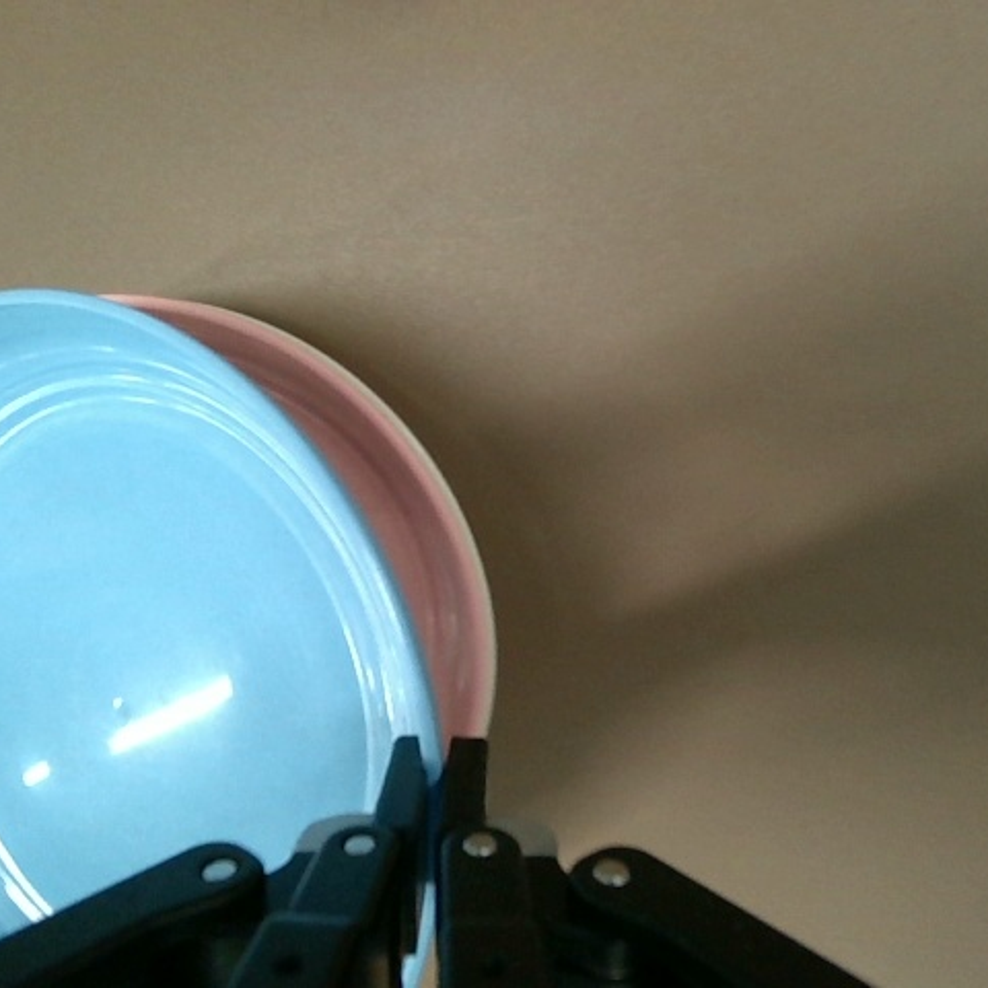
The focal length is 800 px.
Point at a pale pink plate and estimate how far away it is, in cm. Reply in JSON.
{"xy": [433, 534], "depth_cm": 20.0}
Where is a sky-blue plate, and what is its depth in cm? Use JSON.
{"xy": [103, 641], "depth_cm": 16.9}
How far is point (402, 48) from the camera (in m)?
0.218
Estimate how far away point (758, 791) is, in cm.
24.3
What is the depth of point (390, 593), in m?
0.135
